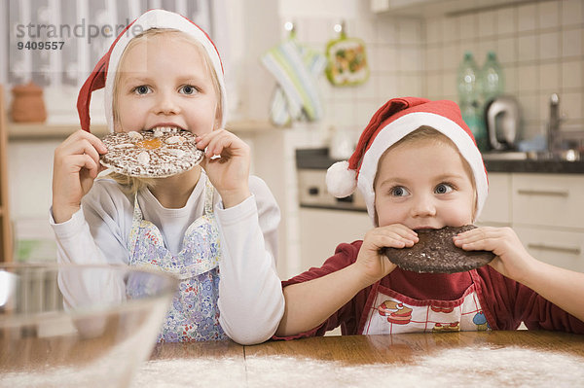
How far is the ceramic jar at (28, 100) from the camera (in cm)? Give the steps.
Edges: (28, 82), (28, 123)
True span ≈ 18.5 cm
Apparent span = 123 − 82 = 41 px
Focal length ≈ 670 px
Distance = focal length × true span ÷ apparent span = 670 × 18.5 ÷ 41 = 302.3 cm
